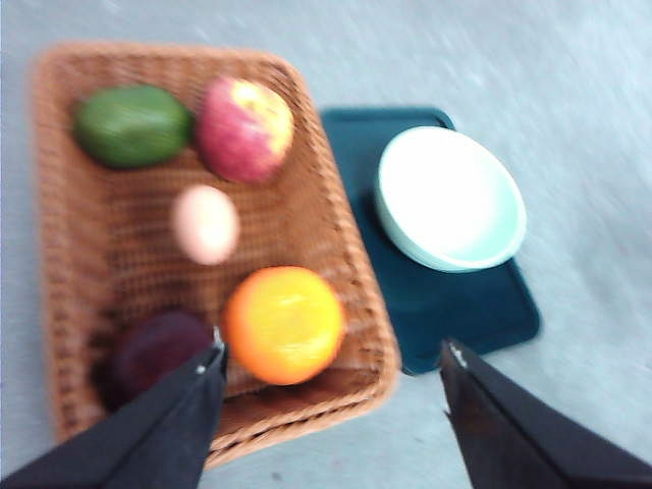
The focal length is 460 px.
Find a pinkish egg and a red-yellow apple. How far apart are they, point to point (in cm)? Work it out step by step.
Pinkish egg: pixel (205, 224), depth: about 32.1 cm
Red-yellow apple: pixel (245, 127), depth: about 33.1 cm
Difference across the image: about 7.4 cm
Depth difference = 33.1 - 32.1 = 1.0 cm
Distance = sqrt(difference across the image^2 + depth difference^2) = sqrt(7.4^2 + 1.0^2) = 7.5 cm
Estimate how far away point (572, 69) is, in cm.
67.0
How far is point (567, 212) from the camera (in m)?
0.53
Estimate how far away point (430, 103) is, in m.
0.53
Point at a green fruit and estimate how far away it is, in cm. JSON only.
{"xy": [132, 124], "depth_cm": 32.0}
